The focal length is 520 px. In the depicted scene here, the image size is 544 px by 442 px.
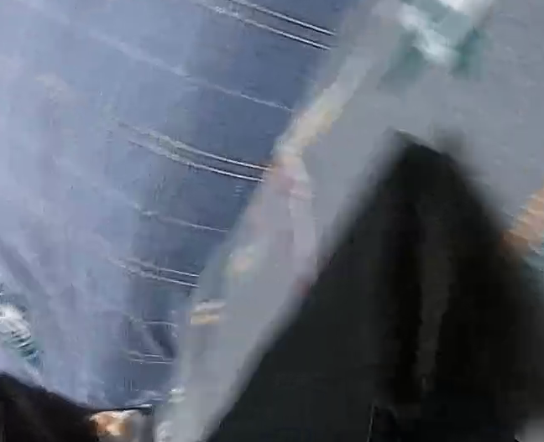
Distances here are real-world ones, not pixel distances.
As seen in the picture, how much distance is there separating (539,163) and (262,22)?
37.7 centimetres

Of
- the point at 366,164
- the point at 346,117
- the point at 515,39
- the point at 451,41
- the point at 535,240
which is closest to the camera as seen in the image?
the point at 535,240

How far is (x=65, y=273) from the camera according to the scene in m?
0.643

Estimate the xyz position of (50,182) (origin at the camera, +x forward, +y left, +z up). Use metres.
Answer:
(0.587, 0.272, 0.049)

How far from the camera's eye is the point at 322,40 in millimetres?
454

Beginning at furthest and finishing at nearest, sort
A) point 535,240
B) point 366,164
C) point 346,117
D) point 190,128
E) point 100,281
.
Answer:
point 100,281 → point 190,128 → point 346,117 → point 366,164 → point 535,240

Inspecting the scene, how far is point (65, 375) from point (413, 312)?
740 mm

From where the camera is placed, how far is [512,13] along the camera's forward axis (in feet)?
0.484

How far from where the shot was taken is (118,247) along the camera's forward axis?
599 mm

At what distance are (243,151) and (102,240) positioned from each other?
0.213 m

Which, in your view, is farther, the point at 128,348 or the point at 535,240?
the point at 128,348

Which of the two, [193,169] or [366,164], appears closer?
[366,164]

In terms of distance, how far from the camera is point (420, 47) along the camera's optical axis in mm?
201

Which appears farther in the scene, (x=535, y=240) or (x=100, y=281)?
(x=100, y=281)

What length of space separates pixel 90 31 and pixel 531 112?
48.2 cm

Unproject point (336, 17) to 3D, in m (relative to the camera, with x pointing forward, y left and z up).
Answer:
(0.440, -0.050, 0.184)

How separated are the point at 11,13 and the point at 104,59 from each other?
0.498 ft

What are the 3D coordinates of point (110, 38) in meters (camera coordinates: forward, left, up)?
(0.490, 0.173, 0.184)

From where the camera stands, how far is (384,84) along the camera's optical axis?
221mm

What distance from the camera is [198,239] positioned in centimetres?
58.0

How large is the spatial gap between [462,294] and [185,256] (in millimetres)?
490

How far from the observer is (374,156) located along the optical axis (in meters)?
0.207

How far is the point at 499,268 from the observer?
125mm
